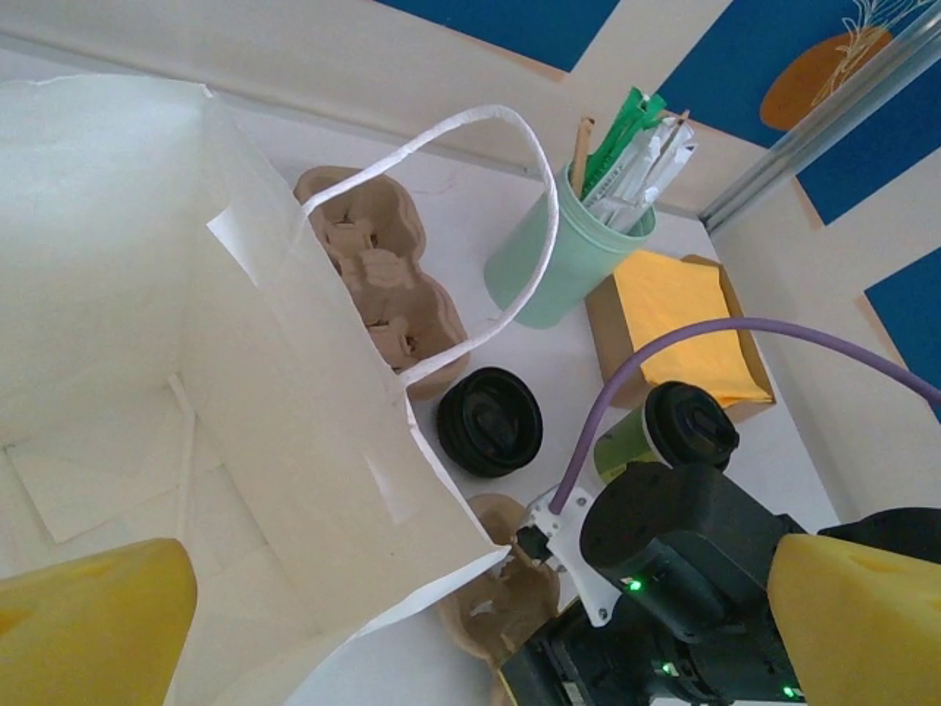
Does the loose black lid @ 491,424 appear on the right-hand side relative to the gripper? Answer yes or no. yes
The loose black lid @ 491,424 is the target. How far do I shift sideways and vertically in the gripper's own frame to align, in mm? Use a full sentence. Aligning the claw with the loose black lid @ 491,424 in the gripper's frame takes 13 millimetres right and 201 millimetres down.
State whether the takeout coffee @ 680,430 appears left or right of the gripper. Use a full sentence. Relative to the end effector, the takeout coffee @ 680,430 falls on the right.
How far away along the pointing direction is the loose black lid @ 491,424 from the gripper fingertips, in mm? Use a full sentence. In the gripper's forward direction, the gap from the tips to the loose black lid @ 491,424 measures 356 millimetres.
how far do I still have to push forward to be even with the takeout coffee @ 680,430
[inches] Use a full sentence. The fingertips would draw level with the takeout coffee @ 680,430 after a forward move of 12.9 inches.
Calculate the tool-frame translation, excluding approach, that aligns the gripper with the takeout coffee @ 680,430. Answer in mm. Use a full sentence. In the tool frame, pointing the fingers straight at the takeout coffee @ 680,430 calls for a shift of 166 millimetres right and 188 millimetres down.
